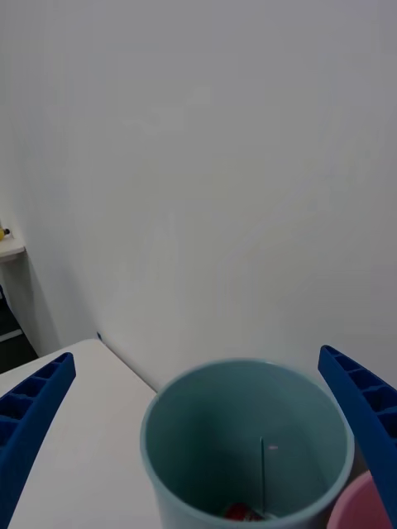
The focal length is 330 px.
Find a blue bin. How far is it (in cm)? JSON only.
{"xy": [248, 447], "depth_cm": 36.7}
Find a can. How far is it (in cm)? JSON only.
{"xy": [243, 512], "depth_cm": 38.8}
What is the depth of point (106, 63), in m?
0.471
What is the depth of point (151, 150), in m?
0.439
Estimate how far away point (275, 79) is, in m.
0.268
